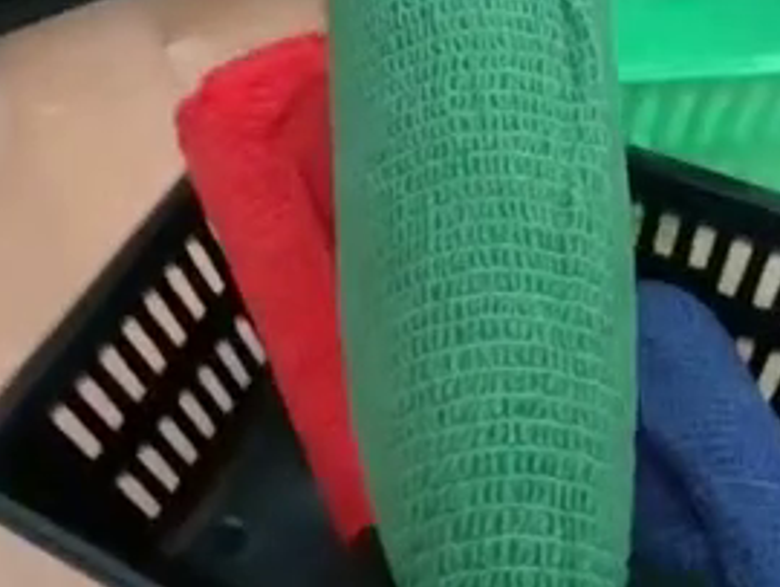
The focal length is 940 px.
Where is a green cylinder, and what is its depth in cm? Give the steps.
Position in the image: (481, 310)
Opposite edges: (343, 313), (634, 300)
Apparent size = sqrt((634 - 343)^2 + (313 - 300)^2) = 291 px
Physical size ≈ 3.0 cm
Distance from the camera = focal length * physical size / apparent size = 940 * 3.0 / 291 = 9.7 cm
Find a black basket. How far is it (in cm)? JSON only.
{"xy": [88, 426], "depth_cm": 17.7}
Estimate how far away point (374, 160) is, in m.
0.098
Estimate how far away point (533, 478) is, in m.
0.085
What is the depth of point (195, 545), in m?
0.199
